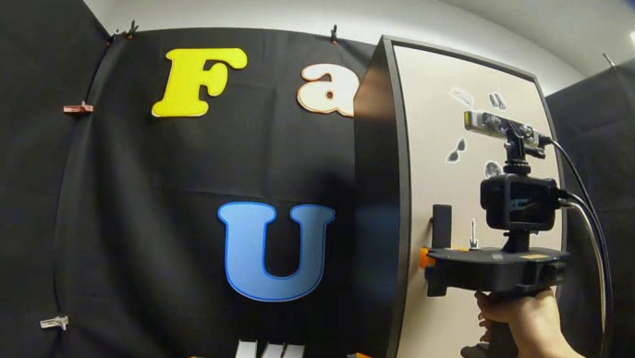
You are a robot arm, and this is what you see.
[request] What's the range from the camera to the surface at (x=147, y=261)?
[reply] 68.3 cm
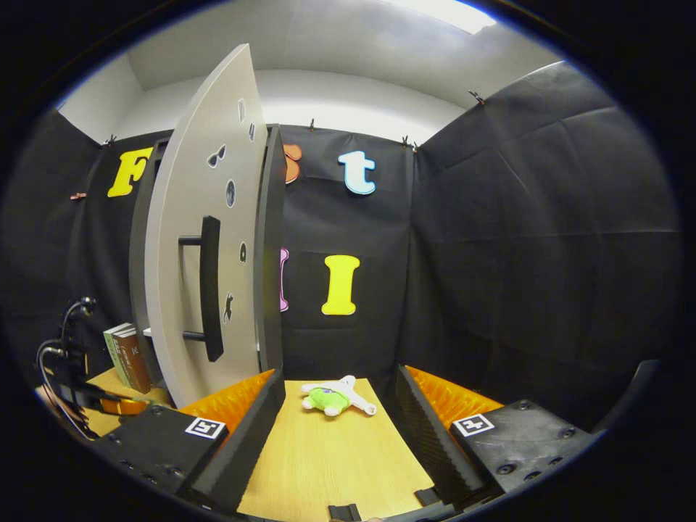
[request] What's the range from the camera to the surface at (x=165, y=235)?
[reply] 13.7 cm
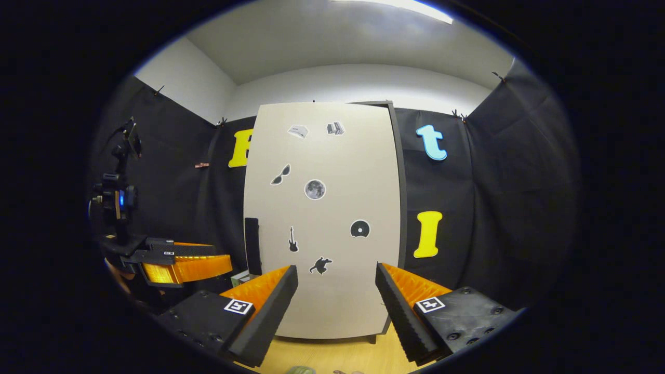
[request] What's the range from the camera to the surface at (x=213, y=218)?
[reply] 86.3 cm
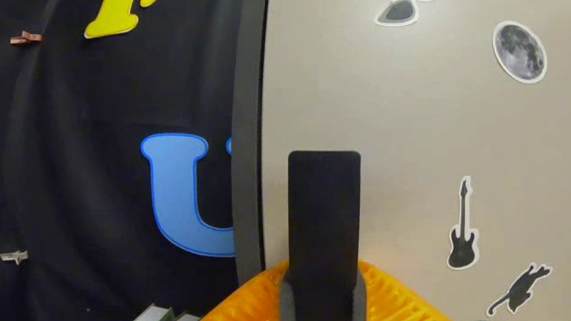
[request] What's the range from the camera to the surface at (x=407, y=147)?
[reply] 14.1 cm
